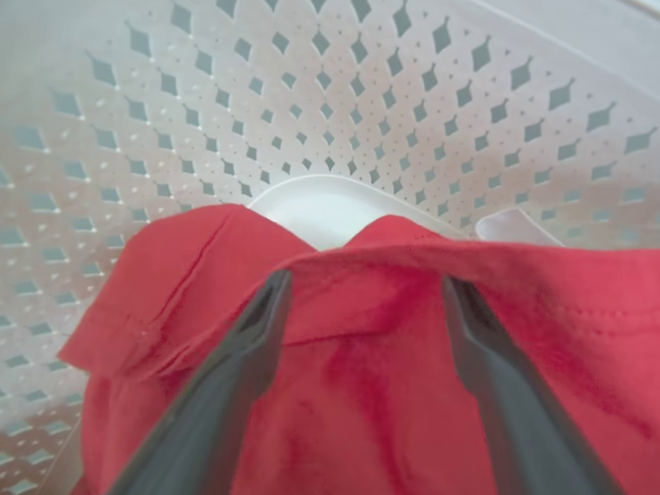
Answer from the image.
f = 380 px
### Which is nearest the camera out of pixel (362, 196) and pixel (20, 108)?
pixel (20, 108)

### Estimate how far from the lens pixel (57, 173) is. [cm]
12.1

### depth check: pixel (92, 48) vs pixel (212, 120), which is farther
pixel (212, 120)

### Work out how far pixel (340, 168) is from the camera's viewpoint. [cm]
17.5

